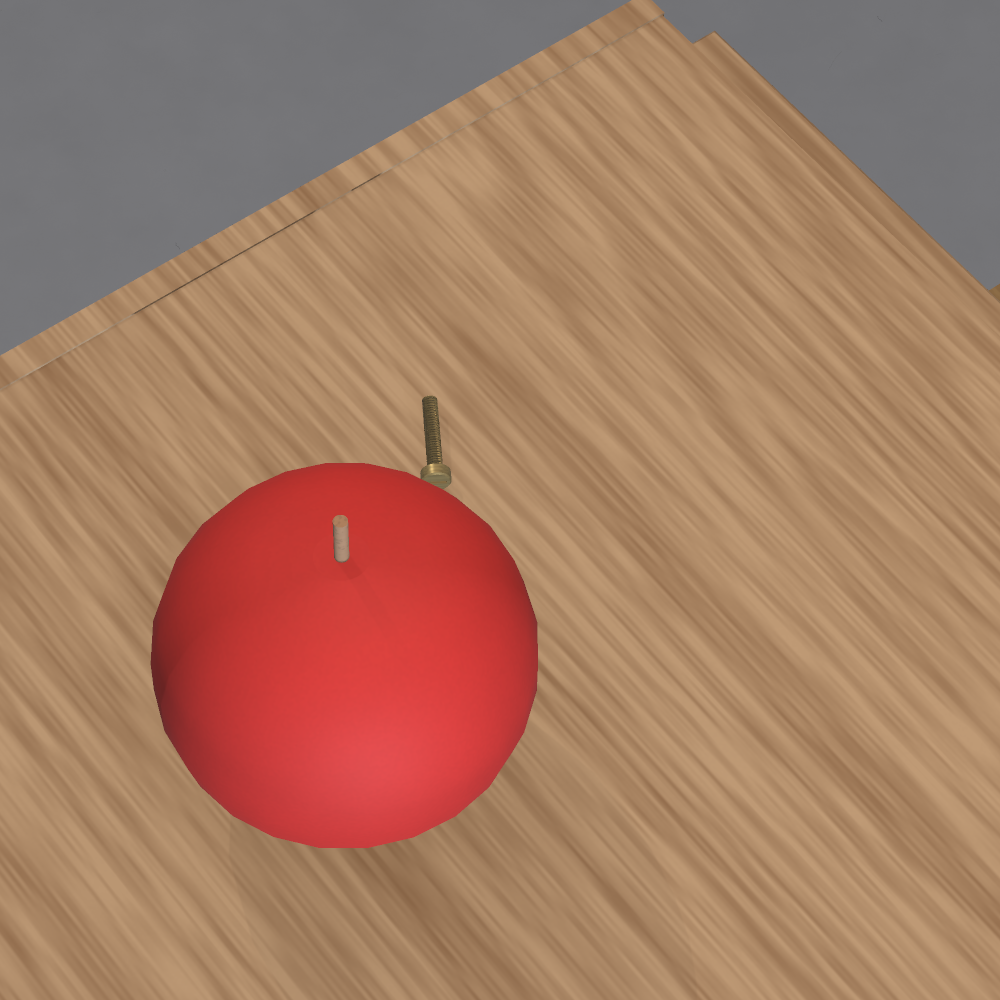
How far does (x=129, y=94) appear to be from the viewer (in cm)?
215.2

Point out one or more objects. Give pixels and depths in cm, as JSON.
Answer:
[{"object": "bolt", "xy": [433, 446], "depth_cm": 66.0}]

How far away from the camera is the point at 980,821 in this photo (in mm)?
621

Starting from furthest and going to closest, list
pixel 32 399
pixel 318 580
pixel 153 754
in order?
pixel 32 399, pixel 153 754, pixel 318 580

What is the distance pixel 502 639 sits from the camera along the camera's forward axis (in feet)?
1.917

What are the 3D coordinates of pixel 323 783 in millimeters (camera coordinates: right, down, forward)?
(-29, 46, 577)

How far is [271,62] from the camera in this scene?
7.114 feet

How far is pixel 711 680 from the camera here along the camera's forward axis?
637mm

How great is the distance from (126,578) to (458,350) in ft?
0.263

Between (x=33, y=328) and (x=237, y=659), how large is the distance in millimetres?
1497

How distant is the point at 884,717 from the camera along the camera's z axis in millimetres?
633

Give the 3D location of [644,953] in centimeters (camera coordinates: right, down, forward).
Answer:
(2.5, 7.7, 60.5)

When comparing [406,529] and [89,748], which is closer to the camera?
[406,529]

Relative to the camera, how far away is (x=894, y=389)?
0.675 m

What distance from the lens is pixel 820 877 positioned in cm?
61.4

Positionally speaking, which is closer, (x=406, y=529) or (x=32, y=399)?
(x=406, y=529)

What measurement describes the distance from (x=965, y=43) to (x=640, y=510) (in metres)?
1.576

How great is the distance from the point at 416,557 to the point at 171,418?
0.340 ft
